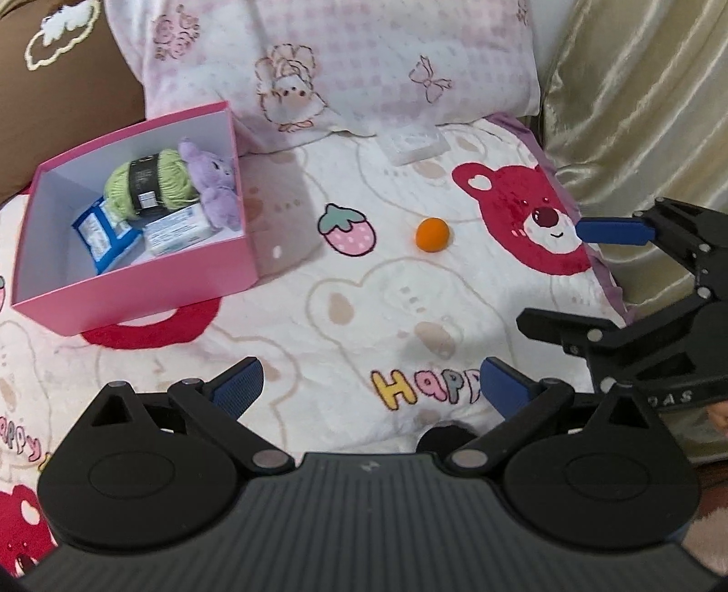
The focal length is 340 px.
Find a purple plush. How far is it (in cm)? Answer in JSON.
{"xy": [214, 187], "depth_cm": 35.6}
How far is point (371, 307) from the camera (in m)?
0.375
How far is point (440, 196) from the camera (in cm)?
45.6
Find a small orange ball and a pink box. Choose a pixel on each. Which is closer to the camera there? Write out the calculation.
Small orange ball: at (432, 233), depth ≈ 39.7 cm
Pink box: at (137, 292), depth ≈ 28.2 cm
Depths: 28.2 < 39.7
Closer to the camera: pink box
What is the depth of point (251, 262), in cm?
31.5
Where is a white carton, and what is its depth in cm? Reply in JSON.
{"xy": [180, 230], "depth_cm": 35.8}
